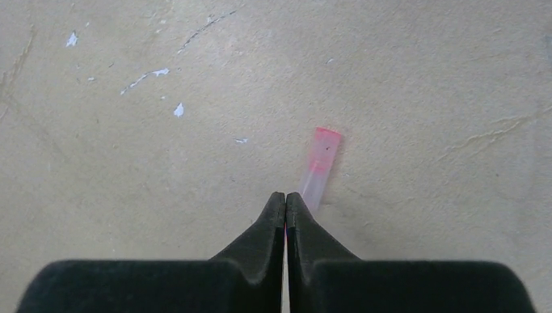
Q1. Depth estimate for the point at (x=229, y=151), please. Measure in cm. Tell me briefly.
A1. In this image, the depth of the point at (x=229, y=151) is roughly 18.2 cm.

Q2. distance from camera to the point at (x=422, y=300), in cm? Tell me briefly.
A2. Measured from the camera, the point at (x=422, y=300) is 3.2 cm away.

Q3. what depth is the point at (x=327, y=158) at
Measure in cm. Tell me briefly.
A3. The distance between the lens and the point at (x=327, y=158) is 17.3 cm.

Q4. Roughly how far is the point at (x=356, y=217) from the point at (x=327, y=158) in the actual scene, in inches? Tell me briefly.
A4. Taking depth into account, the point at (x=356, y=217) and the point at (x=327, y=158) are 1.3 in apart.

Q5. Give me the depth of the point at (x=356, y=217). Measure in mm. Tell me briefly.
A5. Seen from the camera, the point at (x=356, y=217) lies at a depth of 173 mm.

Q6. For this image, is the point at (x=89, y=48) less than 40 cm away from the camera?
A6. yes

